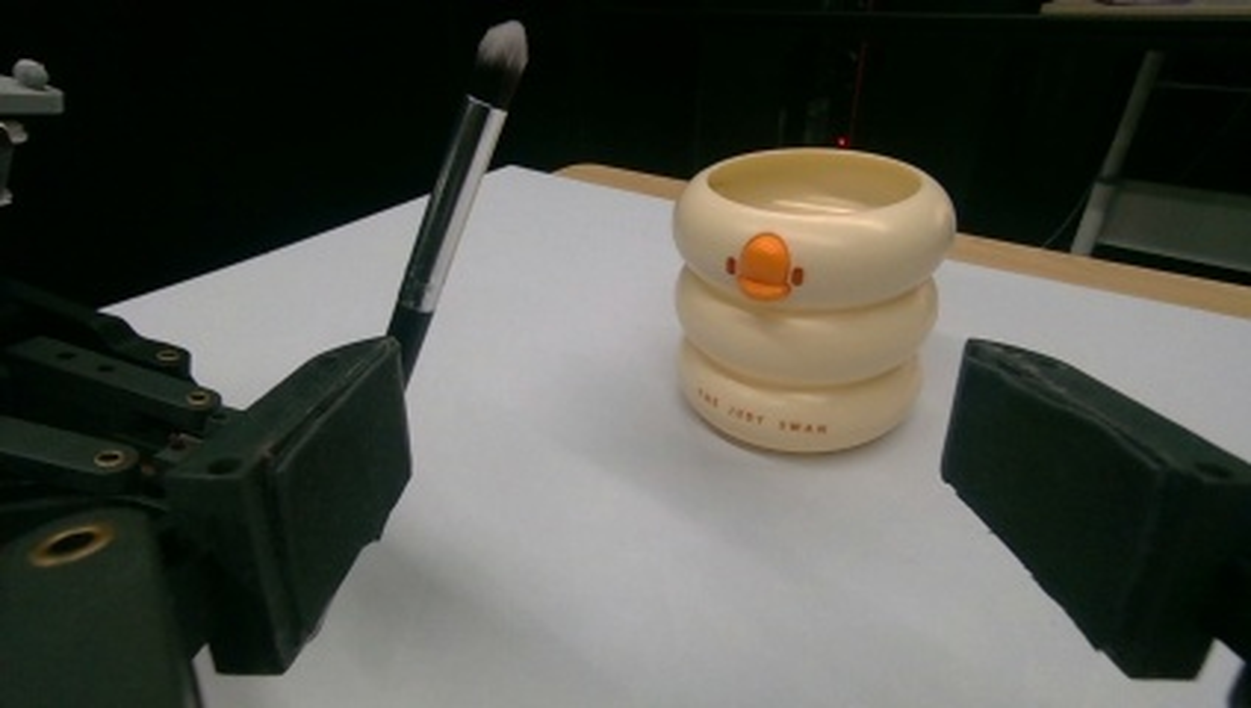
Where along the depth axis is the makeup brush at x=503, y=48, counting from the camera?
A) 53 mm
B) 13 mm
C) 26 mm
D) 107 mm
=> D
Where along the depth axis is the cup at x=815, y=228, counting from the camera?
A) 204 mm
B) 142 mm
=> A
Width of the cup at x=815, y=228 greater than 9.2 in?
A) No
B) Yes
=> A
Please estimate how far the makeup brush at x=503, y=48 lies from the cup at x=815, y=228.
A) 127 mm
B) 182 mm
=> A
